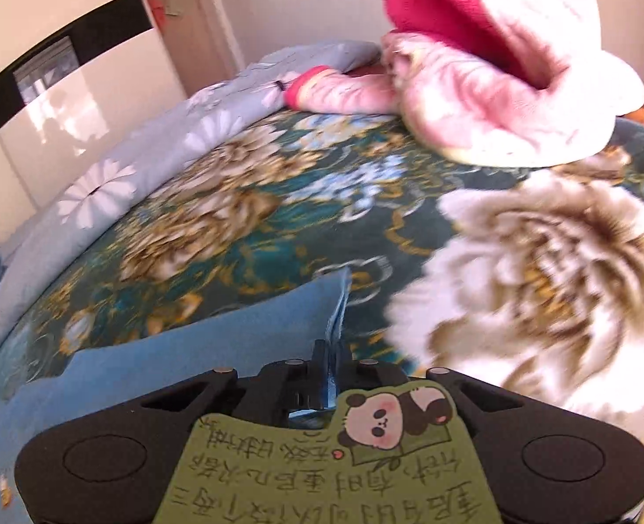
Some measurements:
closest to lens, the spot at (168, 125) or the spot at (147, 214) - the spot at (147, 214)
the spot at (188, 30) camera depth - 2529 mm
the spot at (318, 238) depth from viewpoint - 272 mm
depth of the spot at (372, 38) - 1655 mm
lens-to-spot at (400, 360) distance - 167 mm
the spot at (380, 499) distance to camera - 40 mm
measured distance the spot at (372, 38) to the spot at (318, 238) - 1955 mm
